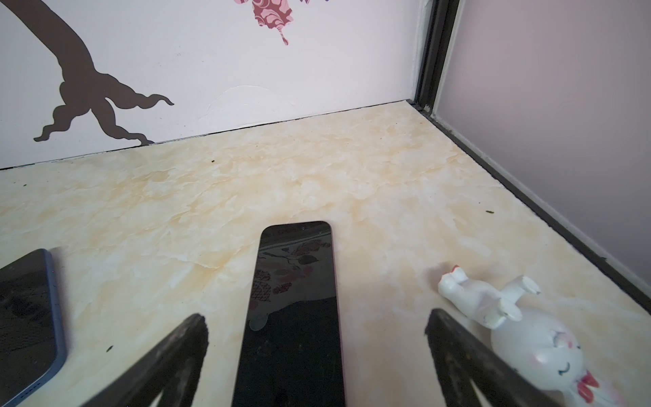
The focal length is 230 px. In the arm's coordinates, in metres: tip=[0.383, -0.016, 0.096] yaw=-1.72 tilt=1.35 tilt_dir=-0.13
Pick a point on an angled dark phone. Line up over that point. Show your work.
Angled dark phone: pixel (290, 372)
Going straight down, the gripper lands at: (325, 378)
Offset right in the image ≈ -0.023 m
Offset up in the image ≈ 0.005 m
Image right, in the arm's axes = (cos(yaw), sin(yaw)) = (cos(-1.72), sin(-1.72)) = (-0.149, -0.989)
Image up, in the arm's axes = (-sin(yaw), cos(yaw)) = (0.989, -0.149)
Move = offset right × image right + offset up × image up = -0.023 × (-0.149, -0.989) + 0.005 × (0.989, -0.149) = (0.008, 0.022) m
Goal = tip + move = (0.383, -0.016) + (0.008, 0.022) = (0.391, 0.006) m
Length of the move = √(0.008² + 0.022²) = 0.023 m
Already lined up (within 0.02 m)? 0.023 ≥ 0.02, so no
